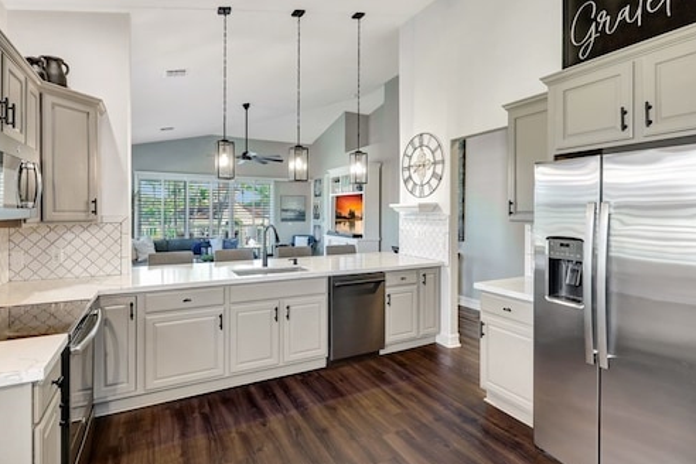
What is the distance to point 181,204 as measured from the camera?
930 cm

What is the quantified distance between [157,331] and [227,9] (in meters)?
2.74

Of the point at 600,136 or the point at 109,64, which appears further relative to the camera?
the point at 109,64

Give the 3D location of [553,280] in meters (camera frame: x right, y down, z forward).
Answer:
(1.17, 0.27, 2.27)

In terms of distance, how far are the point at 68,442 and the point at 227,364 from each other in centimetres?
136

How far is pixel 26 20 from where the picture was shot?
3.08 metres

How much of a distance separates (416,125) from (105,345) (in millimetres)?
3620

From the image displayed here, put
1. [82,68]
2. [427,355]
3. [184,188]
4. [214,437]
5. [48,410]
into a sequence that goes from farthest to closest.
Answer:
1. [184,188]
2. [427,355]
3. [82,68]
4. [214,437]
5. [48,410]

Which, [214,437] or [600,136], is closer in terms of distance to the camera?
[600,136]

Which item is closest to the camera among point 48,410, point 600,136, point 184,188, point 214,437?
point 48,410

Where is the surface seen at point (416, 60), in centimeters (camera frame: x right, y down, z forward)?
(78, -197, 442)

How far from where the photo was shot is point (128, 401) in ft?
9.48

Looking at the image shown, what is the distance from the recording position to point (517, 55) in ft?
10.5

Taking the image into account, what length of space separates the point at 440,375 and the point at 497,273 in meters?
2.52

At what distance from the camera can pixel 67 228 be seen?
3161 millimetres

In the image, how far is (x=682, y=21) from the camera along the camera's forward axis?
81.7 inches

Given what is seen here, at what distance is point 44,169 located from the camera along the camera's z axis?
2.65 m

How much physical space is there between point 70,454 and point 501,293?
8.46 feet

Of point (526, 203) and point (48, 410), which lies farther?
point (526, 203)

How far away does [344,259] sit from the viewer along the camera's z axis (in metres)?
4.31

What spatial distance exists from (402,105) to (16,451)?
4398 mm

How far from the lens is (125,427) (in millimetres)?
2682

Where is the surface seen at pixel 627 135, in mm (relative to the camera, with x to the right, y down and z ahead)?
(1417, -496, 1992)
